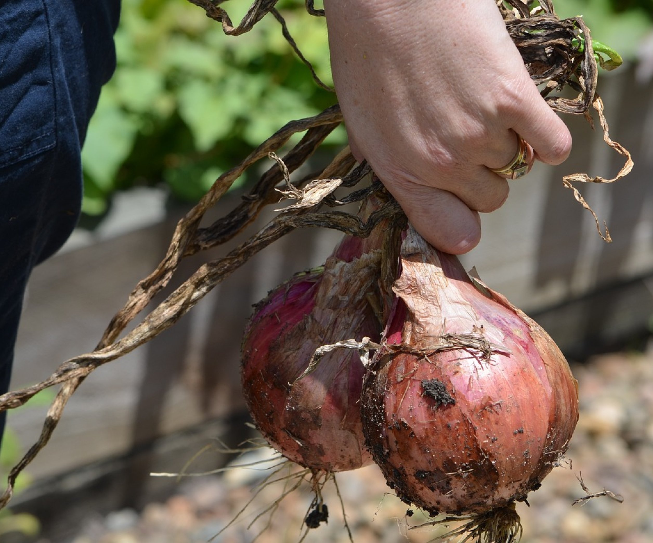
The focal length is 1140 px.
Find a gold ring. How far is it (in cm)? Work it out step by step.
Pixel: (518, 162)
Endpoints: (504, 178), (530, 146)
Span in pixels = √((530 - 504)² + (178 - 146)²) = 41 px
True span ≈ 1.6 cm
Distance = focal length × true span / span in pixels = 1140 × 1.6 / 41 = 44.5 cm
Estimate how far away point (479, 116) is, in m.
0.416
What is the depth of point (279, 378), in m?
0.497
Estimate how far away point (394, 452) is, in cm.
45.7
